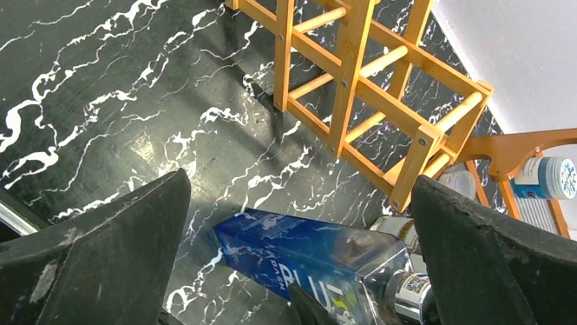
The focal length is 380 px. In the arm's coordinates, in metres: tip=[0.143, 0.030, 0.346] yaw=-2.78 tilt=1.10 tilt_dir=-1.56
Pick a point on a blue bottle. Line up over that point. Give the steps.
Blue bottle: at (347, 263)
Going straight down, the gripper lands at: (134, 178)
Gap right in the picture ≈ 0.121 m
Gap up in the picture ≈ -0.067 m
Picture right, in the arm's axes = (cos(yaw), sin(yaw)) = (cos(-2.78), sin(-2.78)) = (-0.935, -0.354)
Picture up, in the arm's axes = (-sin(yaw), cos(yaw)) = (0.354, -0.935)
Move = gap right × picture right + gap up × picture up = 0.121 × (-0.935, -0.354) + (-0.067) × (0.354, -0.935) = (-0.137, 0.020) m
Goal = tip + move = (0.143, 0.030) + (-0.137, 0.020) = (0.006, 0.050) m
Distance to move = √((-0.137)² + 0.020²) = 0.138 m
Already lined up (within 0.02 m)? 0.138 ≥ 0.02, so no
